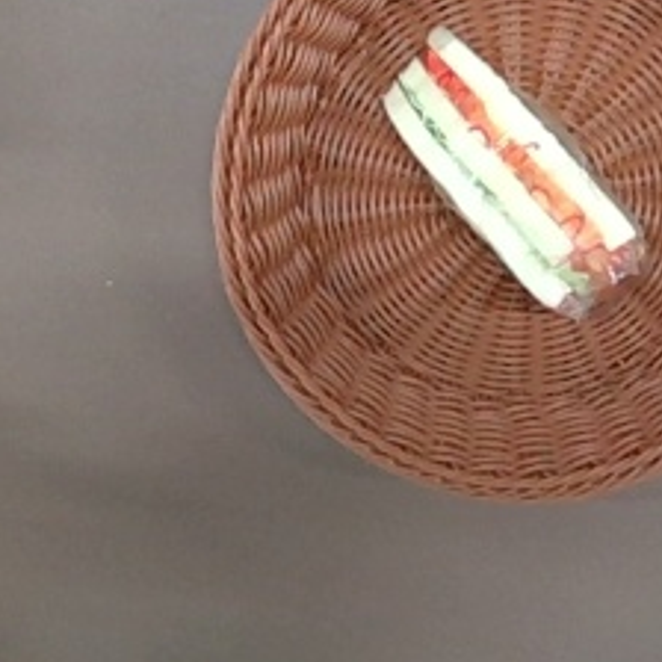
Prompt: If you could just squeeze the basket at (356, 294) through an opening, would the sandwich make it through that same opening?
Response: Yes.

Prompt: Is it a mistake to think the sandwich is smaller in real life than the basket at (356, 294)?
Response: No.

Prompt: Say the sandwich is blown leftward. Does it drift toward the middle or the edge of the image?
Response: The middle.

